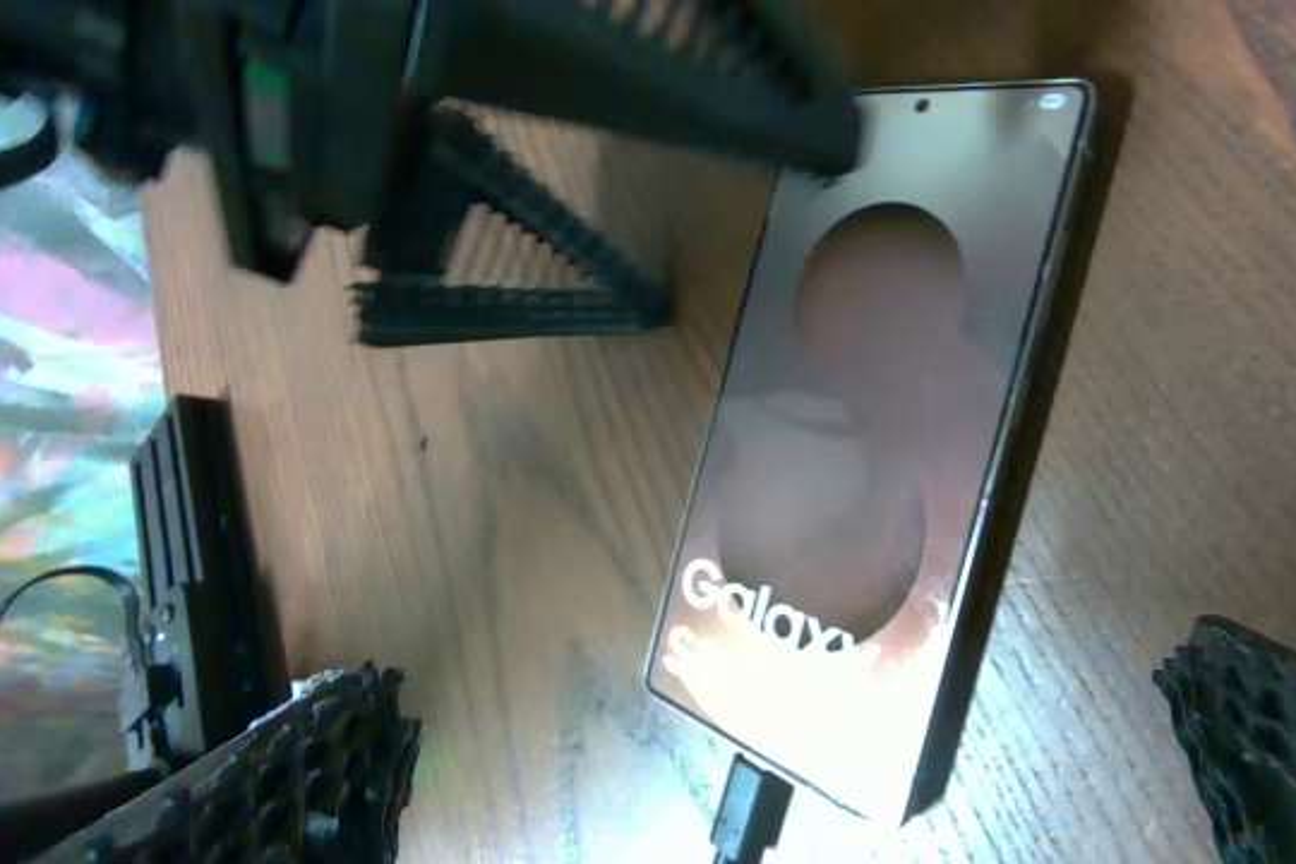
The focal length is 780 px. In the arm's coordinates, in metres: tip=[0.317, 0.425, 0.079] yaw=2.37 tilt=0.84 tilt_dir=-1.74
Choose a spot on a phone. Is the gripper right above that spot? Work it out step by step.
Phone: pixel (913, 248)
Where the gripper would land: (973, 671)
Offset right in the picture ≈ -0.003 m
Offset up in the picture ≈ 0.092 m
Picture right, in the arm's axes = (cos(yaw), sin(yaw)) = (cos(2.37), sin(2.37)) = (-0.717, 0.697)
Picture up, in the arm's axes = (-sin(yaw), cos(yaw)) = (-0.697, -0.717)
Move = offset right * picture right + offset up * picture up = -0.003 * (-0.717, 0.697) + 0.092 * (-0.697, -0.717) = (-0.062, -0.068) m
New position = tip + move = (0.317, 0.425) + (-0.062, -0.068) = (0.255, 0.357) m
Length of the move = sqrt((-0.062)^2 + (-0.068)^2) = 0.092 m
Lined up (within 0.02 m)? 0.092 >= 0.02, so no
